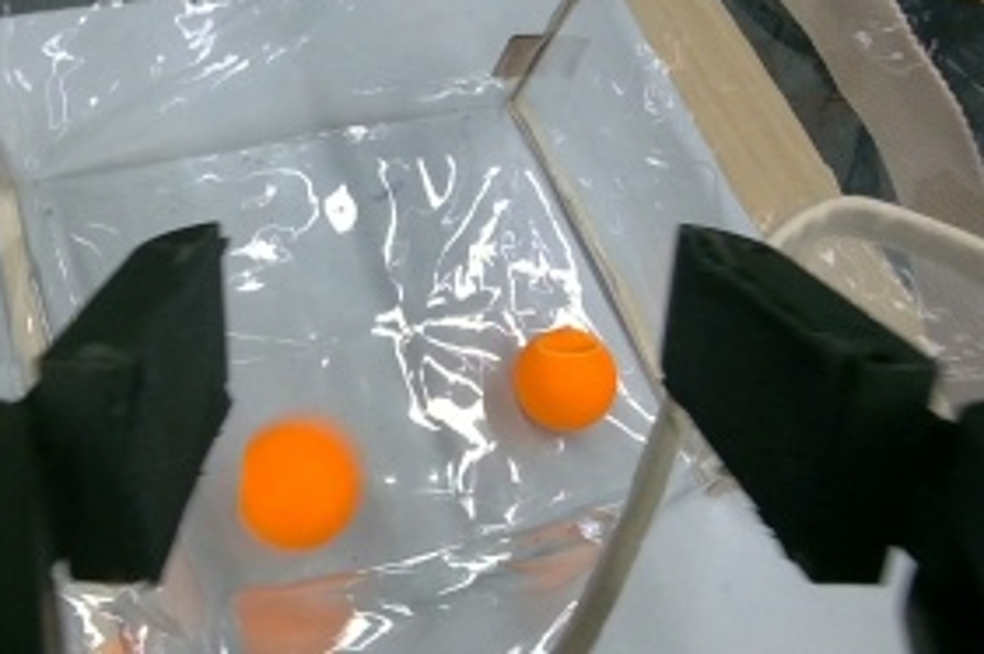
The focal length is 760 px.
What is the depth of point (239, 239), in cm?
31.7
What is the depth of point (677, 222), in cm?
37.6
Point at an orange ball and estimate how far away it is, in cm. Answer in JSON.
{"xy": [569, 365], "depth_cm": 29.0}
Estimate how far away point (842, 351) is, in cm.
7.0
